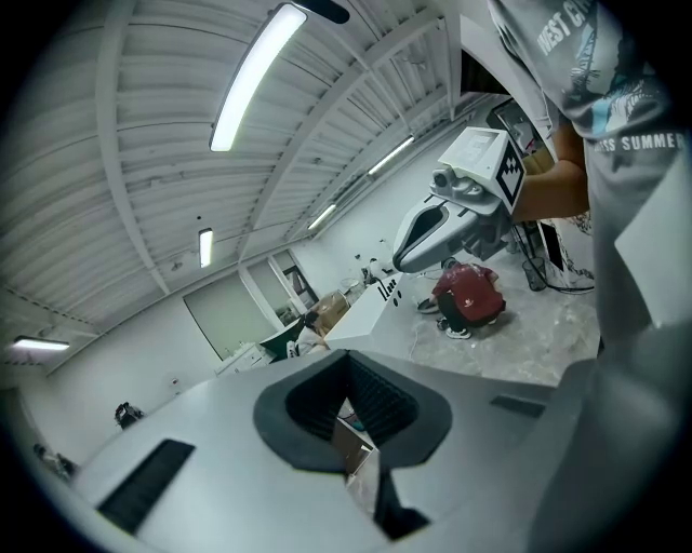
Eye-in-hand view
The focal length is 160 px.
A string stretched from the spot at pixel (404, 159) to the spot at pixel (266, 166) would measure 3.3 m.
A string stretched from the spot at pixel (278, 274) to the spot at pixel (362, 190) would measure 3.4 m.
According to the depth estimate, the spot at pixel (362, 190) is 4.2 m from the camera.
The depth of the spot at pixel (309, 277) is 5.3 m.
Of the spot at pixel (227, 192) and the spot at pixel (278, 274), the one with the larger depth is the spot at pixel (278, 274).
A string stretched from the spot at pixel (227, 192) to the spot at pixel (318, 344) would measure 2.4 m.
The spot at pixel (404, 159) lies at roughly 3.4 m from the camera.
